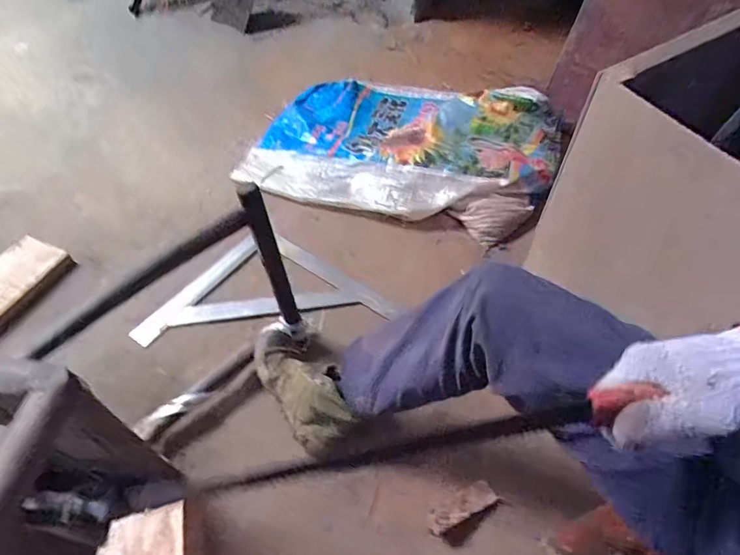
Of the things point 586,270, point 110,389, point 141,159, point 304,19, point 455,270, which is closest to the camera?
point 586,270

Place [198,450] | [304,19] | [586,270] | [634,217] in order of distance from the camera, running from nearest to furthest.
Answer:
[634,217] → [586,270] → [198,450] → [304,19]

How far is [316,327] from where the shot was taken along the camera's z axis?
3.317 ft

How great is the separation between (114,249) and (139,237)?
65 mm

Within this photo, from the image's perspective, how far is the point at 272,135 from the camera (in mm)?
1377

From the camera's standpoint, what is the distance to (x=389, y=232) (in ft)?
3.934

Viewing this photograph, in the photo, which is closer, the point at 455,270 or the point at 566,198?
the point at 566,198

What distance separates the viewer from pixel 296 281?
1047 millimetres

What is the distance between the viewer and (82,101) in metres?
1.546

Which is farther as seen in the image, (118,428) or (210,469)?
(210,469)

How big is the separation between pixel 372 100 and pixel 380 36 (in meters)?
0.427

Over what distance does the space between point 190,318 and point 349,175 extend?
53.8 centimetres

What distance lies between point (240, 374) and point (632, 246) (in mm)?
701

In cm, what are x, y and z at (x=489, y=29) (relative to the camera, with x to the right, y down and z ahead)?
(40.0, -83.0, 157.0)

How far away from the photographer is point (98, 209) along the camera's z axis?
1.239 metres

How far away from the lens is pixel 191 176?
1.355 meters

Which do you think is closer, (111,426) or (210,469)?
(111,426)

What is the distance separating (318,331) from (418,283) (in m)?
0.335

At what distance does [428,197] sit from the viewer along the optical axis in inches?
45.75

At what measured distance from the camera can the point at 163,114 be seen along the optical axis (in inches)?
56.39

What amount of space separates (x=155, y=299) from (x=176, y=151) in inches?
22.22

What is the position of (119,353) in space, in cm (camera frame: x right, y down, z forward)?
(-53.3, 16.2, 99.8)

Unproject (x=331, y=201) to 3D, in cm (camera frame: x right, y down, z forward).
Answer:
(-9.9, -19.7, 121.7)
